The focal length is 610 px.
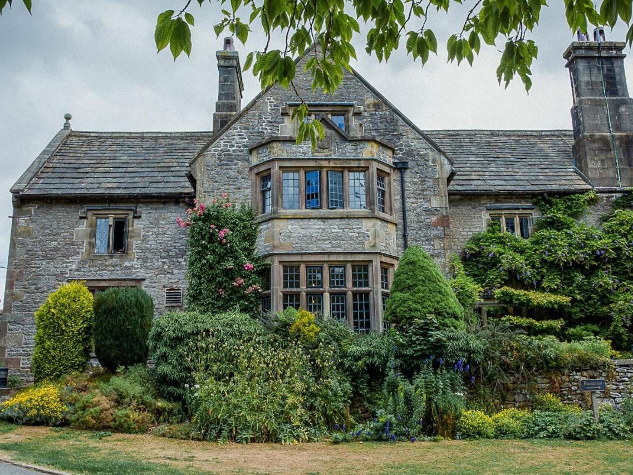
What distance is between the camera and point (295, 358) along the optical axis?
11.8m

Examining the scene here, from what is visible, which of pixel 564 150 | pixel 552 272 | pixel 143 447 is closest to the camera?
pixel 143 447

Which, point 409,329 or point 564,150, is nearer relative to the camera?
point 409,329

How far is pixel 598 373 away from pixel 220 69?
14.5 meters

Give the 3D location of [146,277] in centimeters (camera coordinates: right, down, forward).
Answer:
(-473, 110, 1699)

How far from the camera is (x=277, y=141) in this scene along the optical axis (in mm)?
15789

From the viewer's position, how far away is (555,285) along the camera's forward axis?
16.5 meters

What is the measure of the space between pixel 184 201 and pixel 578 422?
1177 cm

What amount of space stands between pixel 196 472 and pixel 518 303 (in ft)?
36.4

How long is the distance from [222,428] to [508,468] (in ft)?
16.0

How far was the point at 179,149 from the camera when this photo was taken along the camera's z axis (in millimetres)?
20404

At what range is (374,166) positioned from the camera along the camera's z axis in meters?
15.8

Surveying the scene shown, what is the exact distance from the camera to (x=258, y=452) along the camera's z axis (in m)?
9.35

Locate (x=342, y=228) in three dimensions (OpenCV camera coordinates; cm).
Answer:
(65, -22, 1522)

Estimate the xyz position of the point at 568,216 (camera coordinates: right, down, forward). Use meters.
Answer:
(7.40, -0.61, 17.61)

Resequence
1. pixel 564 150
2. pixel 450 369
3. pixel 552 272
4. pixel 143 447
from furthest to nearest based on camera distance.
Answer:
pixel 564 150
pixel 552 272
pixel 450 369
pixel 143 447

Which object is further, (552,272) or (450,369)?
(552,272)

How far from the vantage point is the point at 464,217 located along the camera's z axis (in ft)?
58.6

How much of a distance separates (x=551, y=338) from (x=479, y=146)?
957 cm

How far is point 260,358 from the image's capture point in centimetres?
1173

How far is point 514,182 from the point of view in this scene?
18.3 meters

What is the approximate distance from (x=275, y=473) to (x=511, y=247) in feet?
38.0

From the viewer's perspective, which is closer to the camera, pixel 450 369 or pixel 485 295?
pixel 450 369
